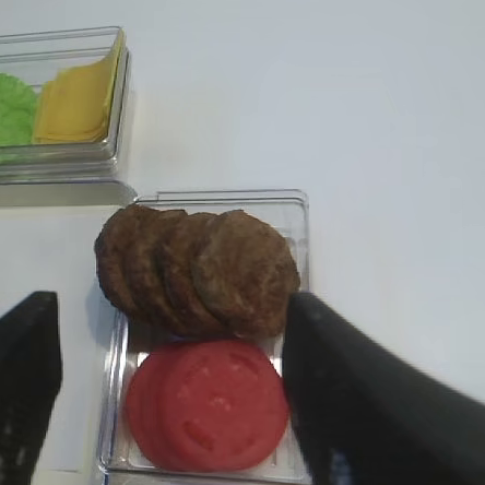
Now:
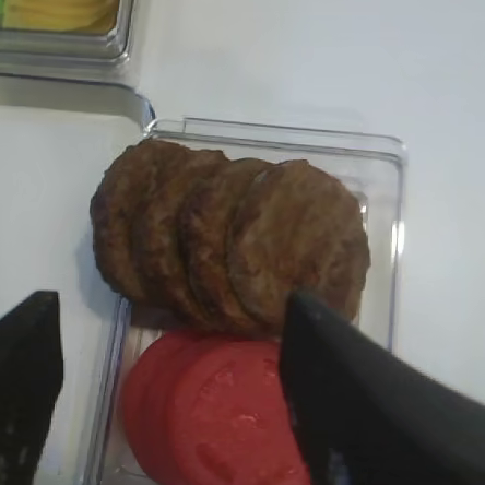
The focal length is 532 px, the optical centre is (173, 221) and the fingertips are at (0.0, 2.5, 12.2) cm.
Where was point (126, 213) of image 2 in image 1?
[119, 249]
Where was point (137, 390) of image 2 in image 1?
[135, 393]
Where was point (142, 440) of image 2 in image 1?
[142, 428]
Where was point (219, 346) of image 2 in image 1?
[194, 347]
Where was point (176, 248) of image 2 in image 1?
[155, 268]
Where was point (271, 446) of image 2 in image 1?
[241, 419]
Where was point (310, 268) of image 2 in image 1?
[253, 282]
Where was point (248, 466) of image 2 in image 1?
[224, 436]
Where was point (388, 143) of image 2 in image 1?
[294, 193]
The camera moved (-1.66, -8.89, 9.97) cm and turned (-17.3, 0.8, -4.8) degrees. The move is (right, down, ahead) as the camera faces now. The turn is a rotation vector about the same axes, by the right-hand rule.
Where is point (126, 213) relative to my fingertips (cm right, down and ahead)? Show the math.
Match in image 1: (119, 249)
Lens distortion: small
Without the rotation = (119, 249) rotated by (17.3, -0.8, 4.8) degrees = (114, 80)
Parallax in y = 80 - 213 = -133 px
Pixels from centre = 80 - 221 = -141 px
Depth = (focal length * move down - pixels from centre * move ahead) / parallax = (532 * (-8.89) - (-141) * 9.97) / (-133) = (-4729.48 - (-1405.77)) / (-133) = -3323.71 / (-133) = 25.0 cm
Right of the camera = (x - centre x) * depth / focal length = (126 - 173) * 25.0 / 532 = -2.2 cm
Down from the camera = (y - centre y) * depth / focal length = (213 - 221) * 25.0 / 532 = -0.4 cm
Offset = (right, down, depth) - fingertips = (-2.2, -0.4, 25.0) - (0.0, 2.5, 12.2) = (-2.2, -2.9, 12.8) cm
Between the fingers? no
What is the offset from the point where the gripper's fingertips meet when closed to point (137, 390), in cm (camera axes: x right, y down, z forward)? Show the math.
Match in image 1: (135, 393)
Lens distortion: small
Without the rotation = (135, 393) rotated by (17.3, -0.8, 4.8) degrees = (122, 223)
Parallax in y = 223 - 390 = -167 px
Pixels from centre = 223 - 221 = 2 px
Depth = (focal length * move down - pixels from centre * move ahead) / parallax = (532 * (-8.89) - 2 * 9.97) / (-167) = (-4729.48 - 19.94) / (-167) = -4749.42 / (-167) = 28.4 cm
Right of the camera = (x - centre x) * depth / focal length = (137 - 173) * 28.4 / 532 = -1.9 cm
Down from the camera = (y - centre y) * depth / focal length = (390 - 221) * 28.4 / 532 = 9.0 cm
Offset = (right, down, depth) - fingertips = (-1.9, 9.0, 28.4) - (0.0, 2.5, 12.2) = (-1.9, 6.5, 16.2) cm
Between the fingers? no
